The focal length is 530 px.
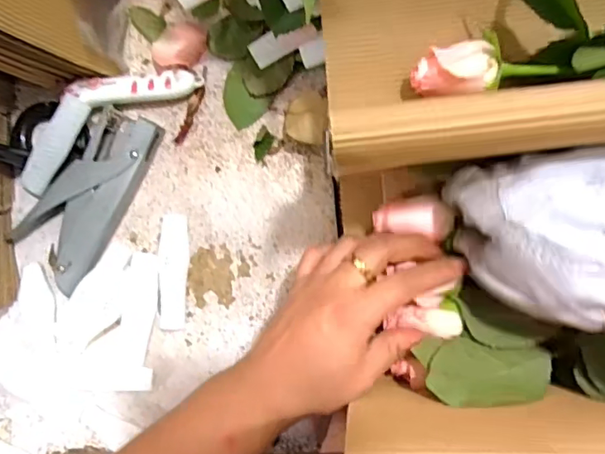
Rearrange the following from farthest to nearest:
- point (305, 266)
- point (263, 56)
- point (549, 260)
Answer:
point (263, 56) → point (305, 266) → point (549, 260)

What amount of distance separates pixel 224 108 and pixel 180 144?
1.83 inches

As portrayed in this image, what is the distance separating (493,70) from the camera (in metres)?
0.30

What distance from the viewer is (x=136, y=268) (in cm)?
42.3

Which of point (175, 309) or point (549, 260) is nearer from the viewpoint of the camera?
point (549, 260)

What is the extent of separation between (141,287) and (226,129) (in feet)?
0.47

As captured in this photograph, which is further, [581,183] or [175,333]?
[175,333]

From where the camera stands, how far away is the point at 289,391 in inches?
11.69

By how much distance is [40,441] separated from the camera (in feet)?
1.42

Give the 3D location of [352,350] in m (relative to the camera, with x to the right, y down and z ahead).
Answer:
(0.027, 0.068, 0.298)

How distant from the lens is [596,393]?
295 mm

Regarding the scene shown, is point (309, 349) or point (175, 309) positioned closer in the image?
point (309, 349)

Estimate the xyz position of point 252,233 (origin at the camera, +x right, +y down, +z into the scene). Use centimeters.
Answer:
(-4.1, 0.5, 42.9)

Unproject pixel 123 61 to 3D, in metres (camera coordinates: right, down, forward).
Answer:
(-0.149, -0.138, 0.439)

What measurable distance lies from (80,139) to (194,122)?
0.09 meters

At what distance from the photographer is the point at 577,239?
0.25 m

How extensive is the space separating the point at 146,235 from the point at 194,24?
0.589 ft

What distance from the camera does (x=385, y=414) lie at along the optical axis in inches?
10.84

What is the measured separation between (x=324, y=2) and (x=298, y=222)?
176mm

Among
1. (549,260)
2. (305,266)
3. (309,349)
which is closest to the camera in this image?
(549,260)

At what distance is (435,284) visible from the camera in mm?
319

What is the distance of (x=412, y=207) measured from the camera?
0.33 meters

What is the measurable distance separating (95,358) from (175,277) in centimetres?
9.7
